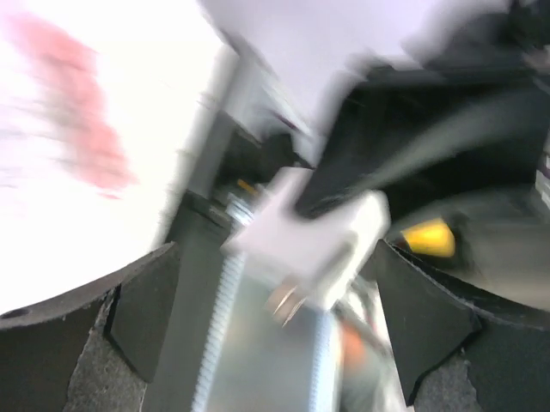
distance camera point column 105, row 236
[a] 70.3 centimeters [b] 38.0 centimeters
b
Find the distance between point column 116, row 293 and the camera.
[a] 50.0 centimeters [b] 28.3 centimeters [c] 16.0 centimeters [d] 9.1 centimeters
d
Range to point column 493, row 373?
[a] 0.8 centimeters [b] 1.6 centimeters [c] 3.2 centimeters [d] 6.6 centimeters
d
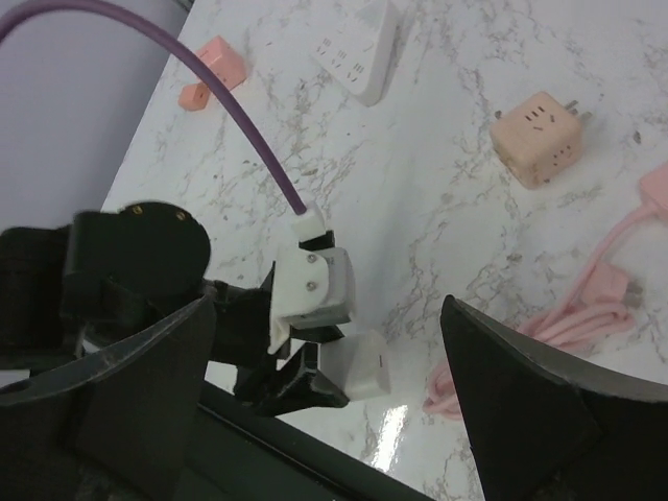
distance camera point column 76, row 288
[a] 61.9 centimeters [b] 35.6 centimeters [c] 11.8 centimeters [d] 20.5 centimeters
d
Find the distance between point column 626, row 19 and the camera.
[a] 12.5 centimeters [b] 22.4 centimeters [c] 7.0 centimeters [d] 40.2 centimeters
d
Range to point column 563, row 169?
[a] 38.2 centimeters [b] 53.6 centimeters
a
